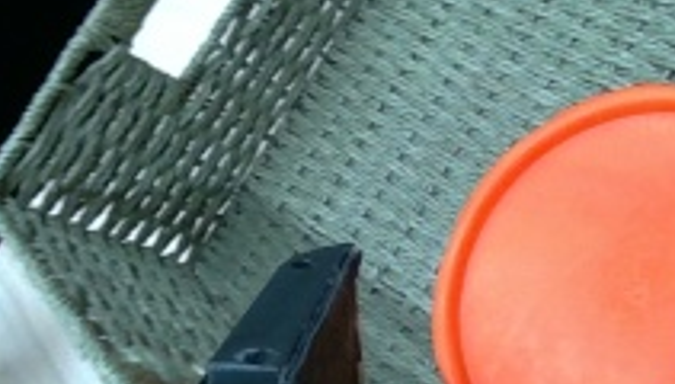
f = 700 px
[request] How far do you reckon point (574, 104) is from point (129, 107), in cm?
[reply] About 20.0 cm.
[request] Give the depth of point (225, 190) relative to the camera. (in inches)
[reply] About 15.3 in.
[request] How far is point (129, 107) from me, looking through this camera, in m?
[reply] About 0.342 m.
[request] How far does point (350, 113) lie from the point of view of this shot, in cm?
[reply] About 36.5 cm.
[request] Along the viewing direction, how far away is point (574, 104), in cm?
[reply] About 27.9 cm.
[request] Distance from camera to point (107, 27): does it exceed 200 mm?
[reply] Yes.
